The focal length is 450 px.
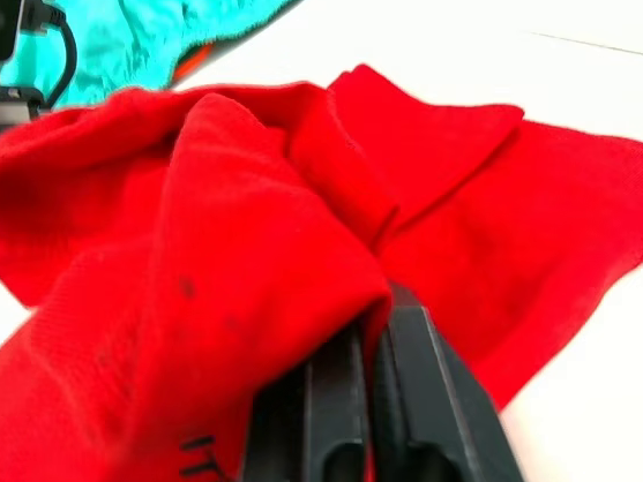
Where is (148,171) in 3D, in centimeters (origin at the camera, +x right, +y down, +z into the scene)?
(-4.7, -1.9, 12.3)

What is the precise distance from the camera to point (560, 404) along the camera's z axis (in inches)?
4.01

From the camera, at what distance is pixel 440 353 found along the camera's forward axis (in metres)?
0.064

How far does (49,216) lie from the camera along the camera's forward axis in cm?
12.4

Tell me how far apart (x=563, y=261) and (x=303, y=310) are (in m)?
0.082

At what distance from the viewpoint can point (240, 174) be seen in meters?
0.080

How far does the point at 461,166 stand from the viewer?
145 mm

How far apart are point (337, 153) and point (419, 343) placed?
0.064 m

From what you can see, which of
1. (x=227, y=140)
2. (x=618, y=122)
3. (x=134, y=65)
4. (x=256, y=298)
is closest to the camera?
(x=256, y=298)

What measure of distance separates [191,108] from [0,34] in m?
0.129

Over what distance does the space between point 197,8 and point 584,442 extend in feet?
1.149

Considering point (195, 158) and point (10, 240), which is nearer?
point (195, 158)

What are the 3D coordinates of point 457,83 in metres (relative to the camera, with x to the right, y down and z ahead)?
(0.057, -0.065, 0.188)

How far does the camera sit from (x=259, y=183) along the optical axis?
0.075m

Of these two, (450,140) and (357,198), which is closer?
(357,198)

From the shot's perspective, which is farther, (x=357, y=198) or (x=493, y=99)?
(x=493, y=99)

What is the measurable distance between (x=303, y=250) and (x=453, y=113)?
0.126 metres

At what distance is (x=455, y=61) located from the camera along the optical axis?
201 mm

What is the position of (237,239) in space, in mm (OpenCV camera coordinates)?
(-12, 0, 64)

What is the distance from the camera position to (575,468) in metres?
0.096

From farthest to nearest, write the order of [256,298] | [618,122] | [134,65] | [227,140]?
[134,65], [618,122], [227,140], [256,298]

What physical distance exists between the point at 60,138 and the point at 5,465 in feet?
0.266

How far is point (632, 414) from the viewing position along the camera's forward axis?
0.097 meters
